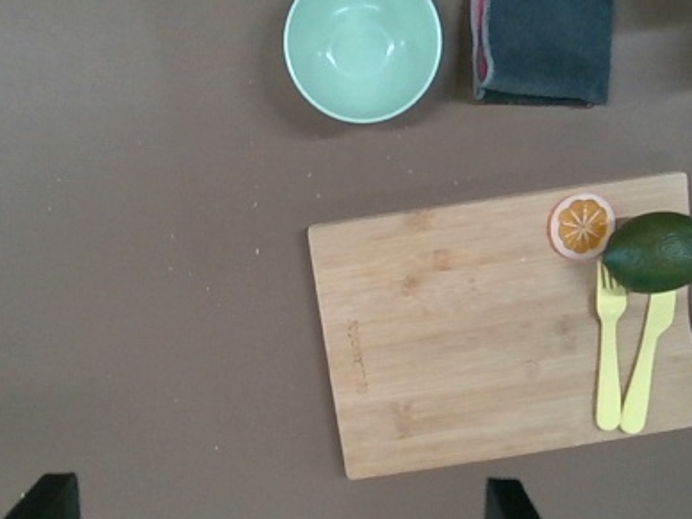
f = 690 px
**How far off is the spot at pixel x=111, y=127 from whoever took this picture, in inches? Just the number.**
22.7

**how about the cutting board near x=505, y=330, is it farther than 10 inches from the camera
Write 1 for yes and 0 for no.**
1

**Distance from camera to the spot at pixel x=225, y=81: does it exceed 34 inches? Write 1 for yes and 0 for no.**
0

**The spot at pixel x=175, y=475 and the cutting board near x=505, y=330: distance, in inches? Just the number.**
13.1

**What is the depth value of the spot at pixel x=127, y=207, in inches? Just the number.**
23.3

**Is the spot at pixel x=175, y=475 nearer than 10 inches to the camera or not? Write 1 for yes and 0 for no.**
0

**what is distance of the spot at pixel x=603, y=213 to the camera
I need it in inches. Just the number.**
23.2

